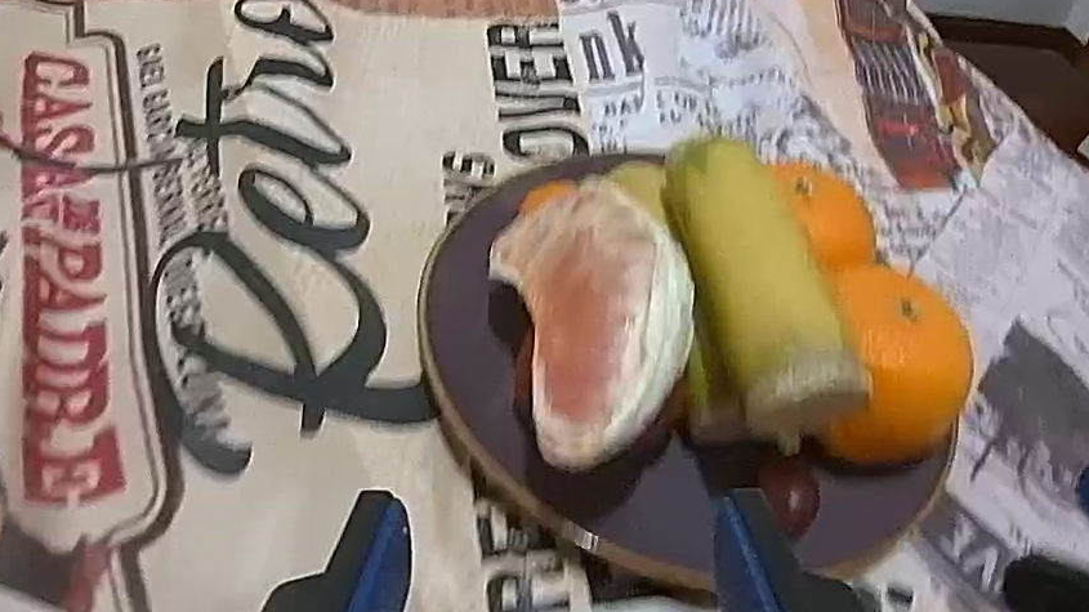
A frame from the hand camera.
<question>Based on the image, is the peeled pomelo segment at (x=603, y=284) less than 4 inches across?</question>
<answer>Yes.</answer>
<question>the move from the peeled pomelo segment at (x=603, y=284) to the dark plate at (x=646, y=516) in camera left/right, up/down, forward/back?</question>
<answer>1 inch to the right, 3 inches down, 1 inch forward.</answer>
